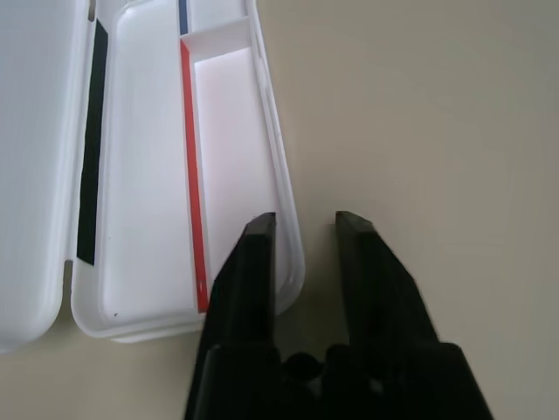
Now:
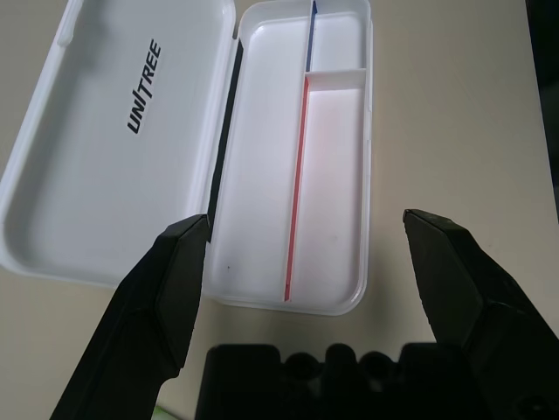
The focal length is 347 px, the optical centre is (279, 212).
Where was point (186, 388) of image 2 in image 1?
out of view
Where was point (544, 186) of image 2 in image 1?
out of view
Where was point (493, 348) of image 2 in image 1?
on the gripper
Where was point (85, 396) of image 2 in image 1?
on the gripper
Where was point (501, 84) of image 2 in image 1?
out of view
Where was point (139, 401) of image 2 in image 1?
on the gripper
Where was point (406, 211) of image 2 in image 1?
on the gripper
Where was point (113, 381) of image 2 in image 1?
on the gripper
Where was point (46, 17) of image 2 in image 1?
out of view
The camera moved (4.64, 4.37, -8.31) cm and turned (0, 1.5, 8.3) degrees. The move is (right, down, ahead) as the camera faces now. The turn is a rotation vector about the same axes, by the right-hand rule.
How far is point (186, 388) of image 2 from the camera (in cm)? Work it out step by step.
In image 1: out of view, so can't triangulate
Depth ≈ 16.6 cm
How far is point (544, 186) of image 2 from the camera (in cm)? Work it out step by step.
In image 1: out of view, so can't triangulate
Depth ≈ 17.2 cm
